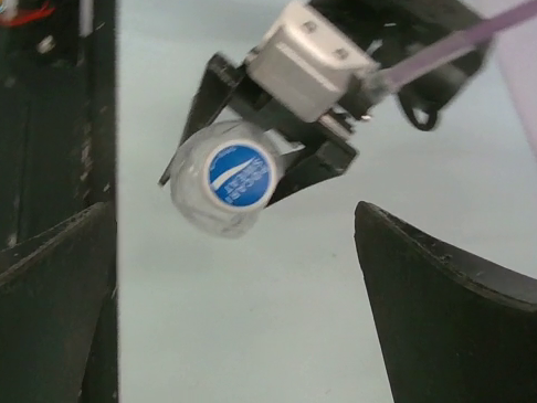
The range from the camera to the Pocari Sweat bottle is 15.8 cm.
